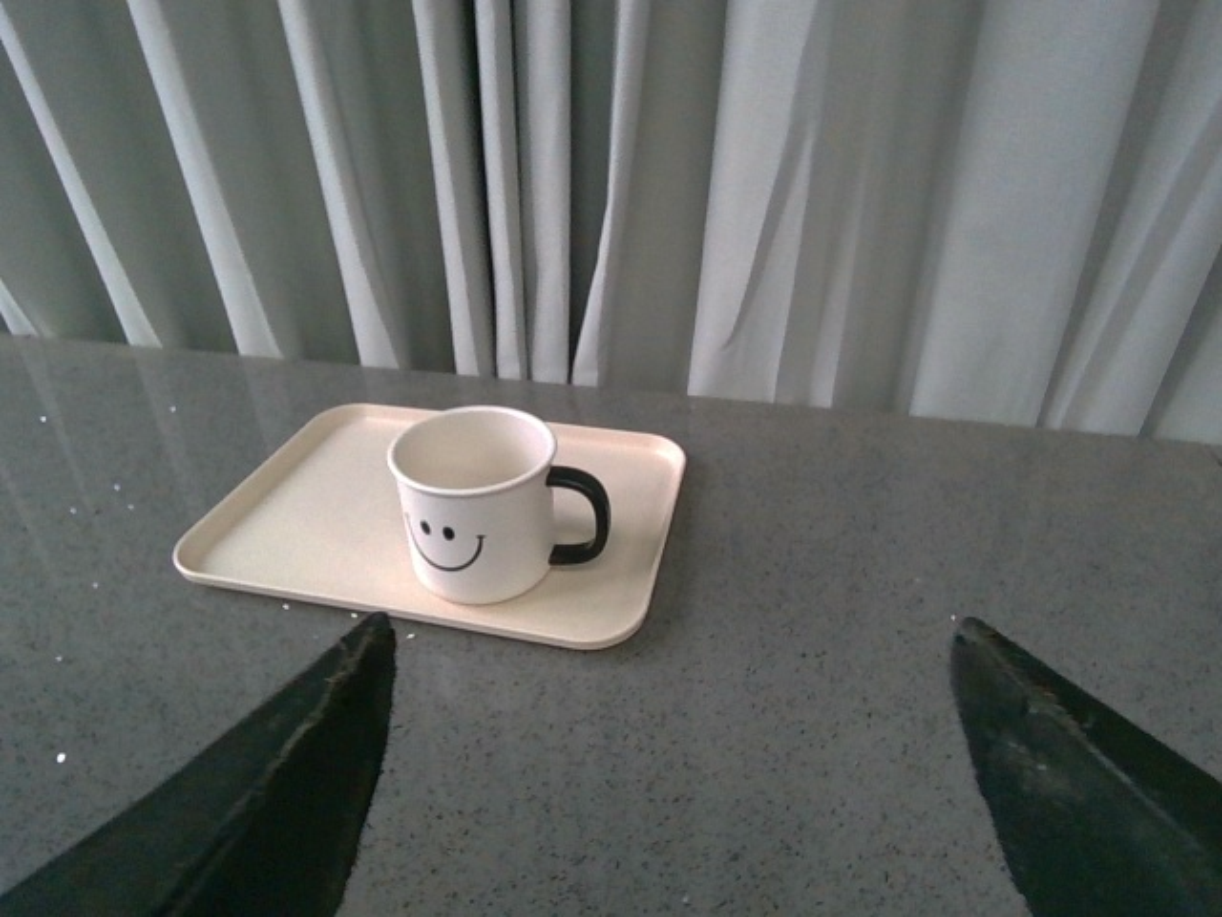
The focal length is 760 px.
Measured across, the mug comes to 0.105 meters.
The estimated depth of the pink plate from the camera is 0.513 meters.
